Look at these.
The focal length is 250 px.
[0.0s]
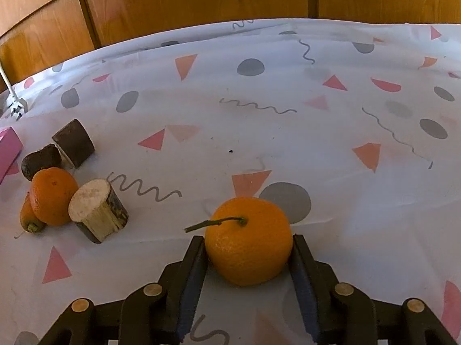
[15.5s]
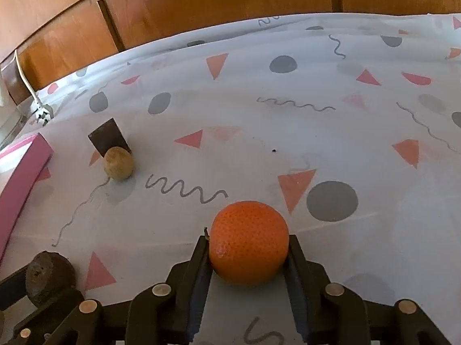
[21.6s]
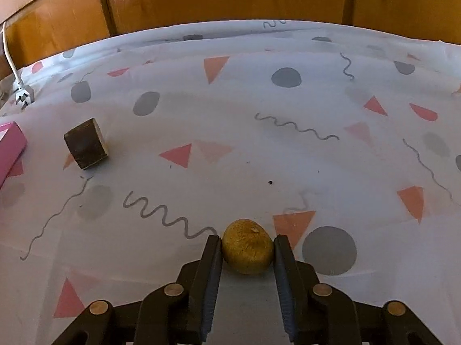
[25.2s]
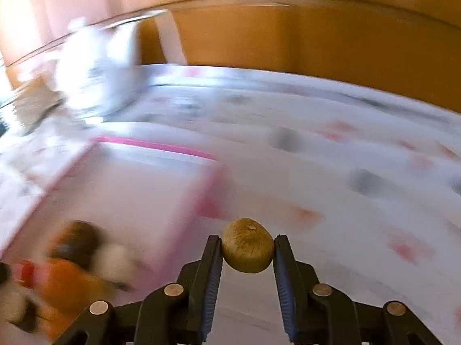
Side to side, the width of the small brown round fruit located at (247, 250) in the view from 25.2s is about 2.4 centimetres.
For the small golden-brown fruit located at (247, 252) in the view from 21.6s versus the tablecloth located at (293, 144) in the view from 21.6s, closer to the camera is the small golden-brown fruit.
